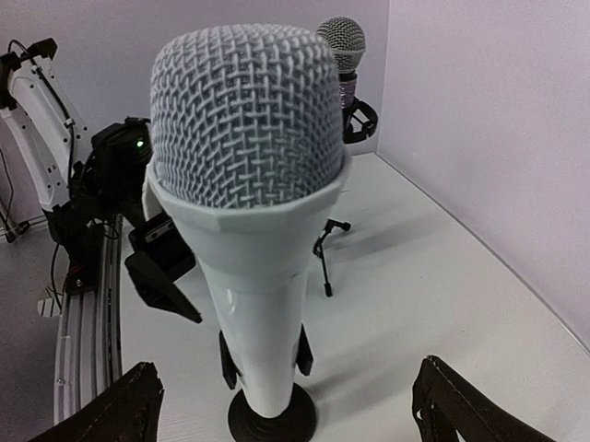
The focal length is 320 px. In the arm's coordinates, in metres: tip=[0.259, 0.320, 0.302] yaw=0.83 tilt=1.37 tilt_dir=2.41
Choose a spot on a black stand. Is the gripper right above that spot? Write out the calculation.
Black stand: pixel (296, 425)
Spot straight below the gripper: below the picture
Gap right in the picture ~ 0.002 m
Gap up in the picture ~ 0.067 m
Picture right, in the arm's axes = (cos(yaw), sin(yaw)) = (cos(0.83), sin(0.83)) = (0.675, 0.738)
Picture up, in the arm's axes = (-sin(yaw), cos(yaw)) = (-0.738, 0.675)
Move = gap right * picture right + gap up * picture up = 0.002 * (0.675, 0.738) + 0.067 * (-0.738, 0.675) = (-0.048, 0.047) m
Target = tip + move = (0.259, 0.320) + (-0.048, 0.047) = (0.211, 0.367) m
Distance to move = sqrt((-0.048)**2 + 0.047**2) = 0.067 m
Lined up (within 0.02 m)? 0.067 >= 0.02, so no
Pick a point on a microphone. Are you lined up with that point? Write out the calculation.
Microphone: pixel (343, 34)
Spot straight below the gripper: below the picture
Gap right in the picture ~ 0.055 m
Gap up in the picture ~ 0.257 m
Picture right, in the arm's axes = (cos(yaw), sin(yaw)) = (cos(0.83), sin(0.83)) = (0.675, 0.738)
Picture up, in the arm's axes = (-sin(yaw), cos(yaw)) = (-0.738, 0.675)
Move = gap right * picture right + gap up * picture up = 0.055 * (0.675, 0.738) + 0.257 * (-0.738, 0.675) = (-0.153, 0.214) m
Target = tip + move = (0.259, 0.320) + (-0.153, 0.214) = (0.106, 0.534) m
Distance to move = sqrt((-0.153)**2 + 0.214**2) = 0.263 m
Lined up (within 0.02 m)? 0.263 >= 0.02, so no
